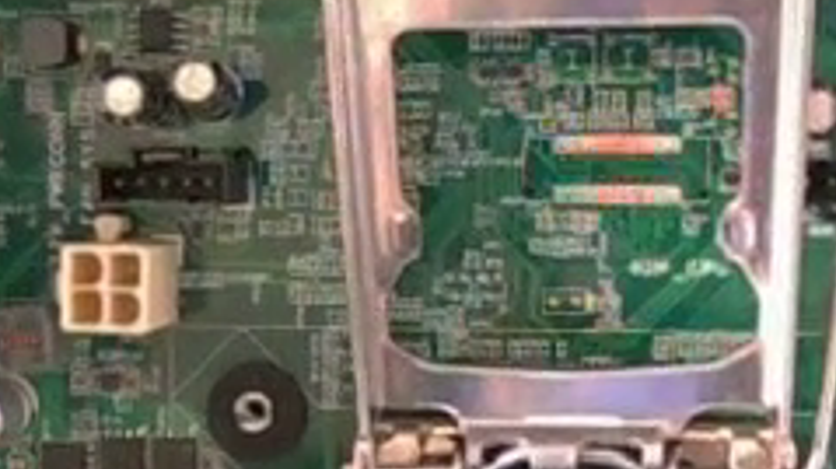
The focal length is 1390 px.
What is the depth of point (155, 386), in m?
0.17
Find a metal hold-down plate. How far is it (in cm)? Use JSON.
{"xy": [701, 421], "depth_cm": 15.7}
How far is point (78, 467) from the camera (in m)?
0.16
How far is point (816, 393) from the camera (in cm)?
16.1
